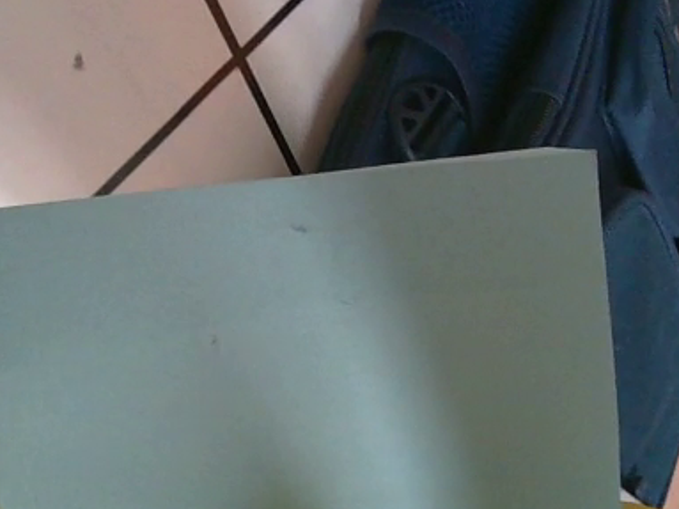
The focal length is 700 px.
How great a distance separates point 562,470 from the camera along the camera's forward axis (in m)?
0.071

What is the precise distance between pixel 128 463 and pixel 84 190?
0.452 feet

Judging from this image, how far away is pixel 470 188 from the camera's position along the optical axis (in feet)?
0.226

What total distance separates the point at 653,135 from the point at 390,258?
0.234m

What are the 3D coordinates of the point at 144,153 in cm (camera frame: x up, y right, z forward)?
(2.9, -5.6, 20.0)

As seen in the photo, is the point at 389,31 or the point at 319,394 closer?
the point at 319,394

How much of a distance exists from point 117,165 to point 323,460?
0.147m

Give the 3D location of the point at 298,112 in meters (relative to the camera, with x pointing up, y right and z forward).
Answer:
(0.049, -0.014, 0.244)

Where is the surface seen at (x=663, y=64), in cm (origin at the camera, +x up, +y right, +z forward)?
(7.3, 12.4, 27.3)

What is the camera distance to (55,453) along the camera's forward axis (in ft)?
0.214

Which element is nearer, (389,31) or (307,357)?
(307,357)

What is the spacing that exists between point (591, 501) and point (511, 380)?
0.016 m

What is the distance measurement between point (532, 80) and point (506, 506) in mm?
206

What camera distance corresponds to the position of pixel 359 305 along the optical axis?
68 mm

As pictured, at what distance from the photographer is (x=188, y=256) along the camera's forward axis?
0.066 m

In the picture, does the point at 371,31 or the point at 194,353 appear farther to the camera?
the point at 371,31

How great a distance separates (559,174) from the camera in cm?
7.0

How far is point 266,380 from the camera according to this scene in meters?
0.067

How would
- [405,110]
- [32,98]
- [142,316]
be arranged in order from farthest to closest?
[405,110] > [32,98] > [142,316]

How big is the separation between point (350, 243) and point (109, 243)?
0.075 ft

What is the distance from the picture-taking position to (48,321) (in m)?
0.065

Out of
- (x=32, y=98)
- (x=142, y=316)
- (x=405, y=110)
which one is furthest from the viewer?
(x=405, y=110)

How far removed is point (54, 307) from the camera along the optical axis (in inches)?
2.54
